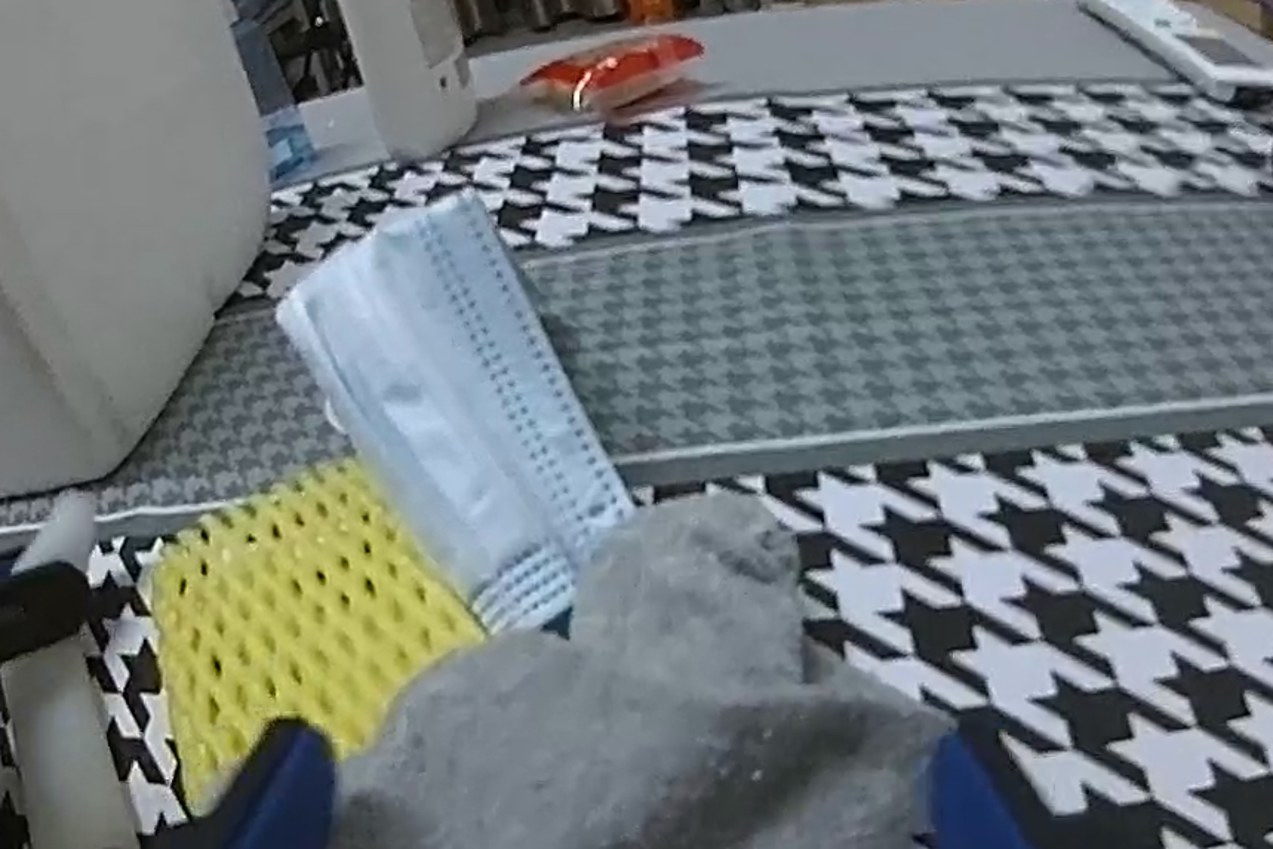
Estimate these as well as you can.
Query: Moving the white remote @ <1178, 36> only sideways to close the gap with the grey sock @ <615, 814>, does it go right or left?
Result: Left
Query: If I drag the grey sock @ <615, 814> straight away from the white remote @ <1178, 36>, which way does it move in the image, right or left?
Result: Left
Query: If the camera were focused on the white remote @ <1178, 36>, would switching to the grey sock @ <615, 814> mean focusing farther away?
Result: No
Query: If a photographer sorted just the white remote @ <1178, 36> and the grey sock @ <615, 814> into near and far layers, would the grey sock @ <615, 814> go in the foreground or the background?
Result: The foreground
